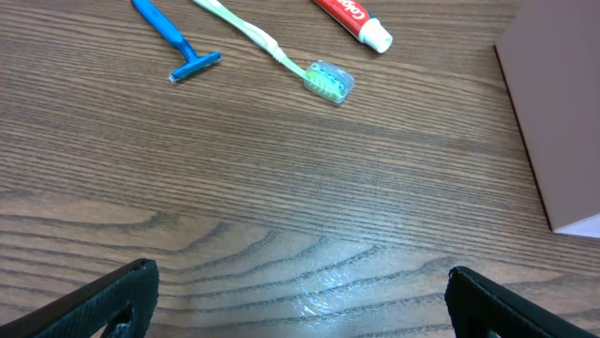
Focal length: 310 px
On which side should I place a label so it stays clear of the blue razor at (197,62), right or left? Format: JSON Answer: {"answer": "right"}
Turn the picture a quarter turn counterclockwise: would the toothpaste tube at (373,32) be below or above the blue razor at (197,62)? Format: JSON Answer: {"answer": "above"}
